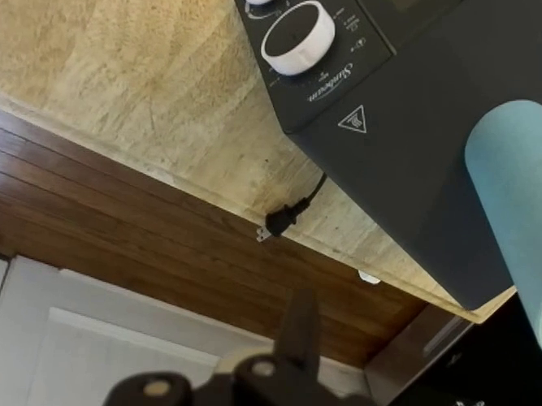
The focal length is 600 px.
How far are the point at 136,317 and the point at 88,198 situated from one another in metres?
0.41

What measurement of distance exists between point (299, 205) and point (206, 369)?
4.648ft

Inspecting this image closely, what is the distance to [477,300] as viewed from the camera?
1.340ft

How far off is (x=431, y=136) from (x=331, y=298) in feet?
5.87

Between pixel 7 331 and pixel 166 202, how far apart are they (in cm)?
50.7

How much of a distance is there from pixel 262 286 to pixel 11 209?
0.75 m

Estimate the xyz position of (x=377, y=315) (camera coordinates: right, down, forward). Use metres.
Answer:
(0.390, 0.415, 2.146)

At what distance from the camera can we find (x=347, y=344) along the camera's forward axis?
2.23m

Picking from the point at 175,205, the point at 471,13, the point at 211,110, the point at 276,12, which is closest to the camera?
the point at 471,13

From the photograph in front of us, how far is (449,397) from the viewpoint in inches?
76.85

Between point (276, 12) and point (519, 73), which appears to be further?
point (276, 12)

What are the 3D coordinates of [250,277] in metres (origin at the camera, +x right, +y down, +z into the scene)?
(-0.062, 0.242, 1.960)

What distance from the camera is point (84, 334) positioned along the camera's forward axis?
1.73 meters

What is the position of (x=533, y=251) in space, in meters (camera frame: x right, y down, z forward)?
(0.108, 0.020, 0.233)

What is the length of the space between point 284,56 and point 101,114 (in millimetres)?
249

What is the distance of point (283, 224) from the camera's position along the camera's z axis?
0.58 meters

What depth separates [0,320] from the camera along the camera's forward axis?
1.63 m

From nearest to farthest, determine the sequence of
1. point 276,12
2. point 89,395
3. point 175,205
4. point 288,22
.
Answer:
point 288,22
point 276,12
point 89,395
point 175,205

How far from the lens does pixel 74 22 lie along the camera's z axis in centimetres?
47.8

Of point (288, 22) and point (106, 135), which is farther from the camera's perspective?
point (106, 135)

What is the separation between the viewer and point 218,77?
1.681 feet

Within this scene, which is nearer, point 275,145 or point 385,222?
point 385,222

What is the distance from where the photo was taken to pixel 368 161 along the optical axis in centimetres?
32.5
